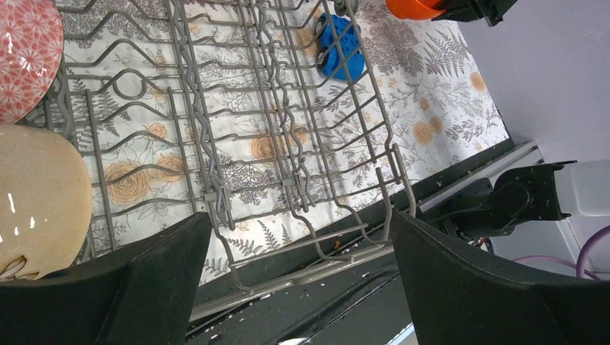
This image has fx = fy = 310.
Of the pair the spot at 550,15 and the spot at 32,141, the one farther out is the spot at 550,15.
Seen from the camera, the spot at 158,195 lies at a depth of 29.0 centimetres.
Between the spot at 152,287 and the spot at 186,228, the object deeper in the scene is the spot at 186,228.
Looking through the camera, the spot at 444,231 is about 42.7 centimetres away.
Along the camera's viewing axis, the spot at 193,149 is 31.4 centimetres out.
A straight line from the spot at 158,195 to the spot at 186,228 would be 19.5 centimetres long.
